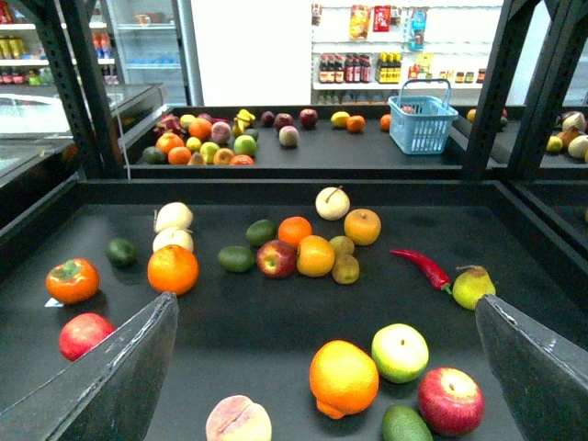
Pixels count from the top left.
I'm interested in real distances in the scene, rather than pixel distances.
Between the spot at [109, 258] and the spot at [94, 180], the distance is 13.7 inches.
Of the spot at [384, 281] and the spot at [138, 225], the one farther from the camera is the spot at [138, 225].
The real-world distance between the spot at [76, 139] and the spot at [121, 196] is approximately 7.2 inches.
From the viewpoint of this photo, the spot at [109, 258] is 30.5 inches away.
The range from the camera to the spot at [418, 289] is 28.8 inches.
The camera sees the spot at [76, 139] at a depth of 37.7 inches.
